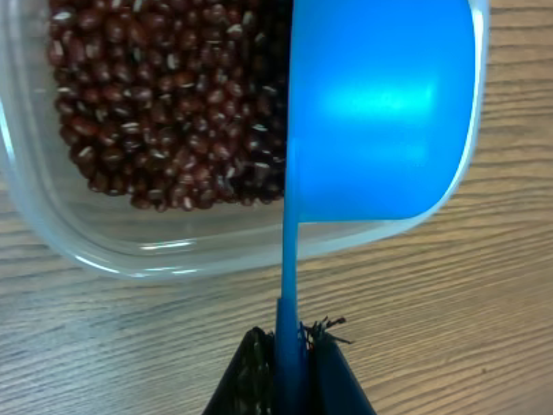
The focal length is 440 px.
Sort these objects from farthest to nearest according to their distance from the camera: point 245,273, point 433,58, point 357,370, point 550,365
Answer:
point 550,365 > point 357,370 > point 245,273 > point 433,58

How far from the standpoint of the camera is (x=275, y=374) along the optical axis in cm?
7.7

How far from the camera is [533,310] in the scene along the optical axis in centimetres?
33.6

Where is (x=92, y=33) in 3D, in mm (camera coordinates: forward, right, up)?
(140, -58, 55)

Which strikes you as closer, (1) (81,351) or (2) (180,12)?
(2) (180,12)

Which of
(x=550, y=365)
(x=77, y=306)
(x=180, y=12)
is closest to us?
(x=180, y=12)

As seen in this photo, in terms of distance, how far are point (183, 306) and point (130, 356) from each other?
0.04 meters

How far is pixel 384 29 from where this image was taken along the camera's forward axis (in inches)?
4.33

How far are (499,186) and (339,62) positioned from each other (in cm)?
21.8

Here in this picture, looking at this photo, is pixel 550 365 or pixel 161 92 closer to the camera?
pixel 161 92

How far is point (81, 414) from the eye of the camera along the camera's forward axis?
23.6cm

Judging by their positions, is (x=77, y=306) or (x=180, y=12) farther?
(x=77, y=306)

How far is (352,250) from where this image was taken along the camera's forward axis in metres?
0.26

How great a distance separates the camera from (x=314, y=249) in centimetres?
24.8

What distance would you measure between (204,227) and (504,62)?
197mm

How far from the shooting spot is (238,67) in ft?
0.50

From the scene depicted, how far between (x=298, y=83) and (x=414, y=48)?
32 mm

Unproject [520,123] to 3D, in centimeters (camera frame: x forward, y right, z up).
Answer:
(27.0, 15.5, 5.3)

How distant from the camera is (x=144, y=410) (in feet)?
0.81

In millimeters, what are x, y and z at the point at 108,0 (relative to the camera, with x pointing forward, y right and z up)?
(139, -52, 65)

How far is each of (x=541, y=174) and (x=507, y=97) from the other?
0.220 ft

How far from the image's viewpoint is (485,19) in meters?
0.23

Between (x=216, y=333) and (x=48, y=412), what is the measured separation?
0.09 meters
